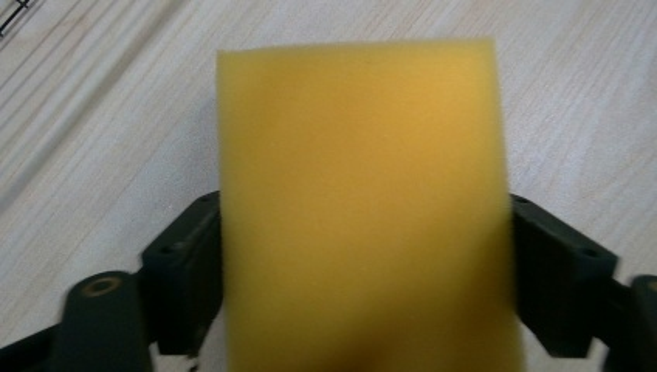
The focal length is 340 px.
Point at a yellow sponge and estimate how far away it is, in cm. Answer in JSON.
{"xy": [366, 228], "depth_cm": 7.1}
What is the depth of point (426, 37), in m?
0.11
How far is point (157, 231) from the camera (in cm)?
11.0
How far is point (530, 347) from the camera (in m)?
0.09
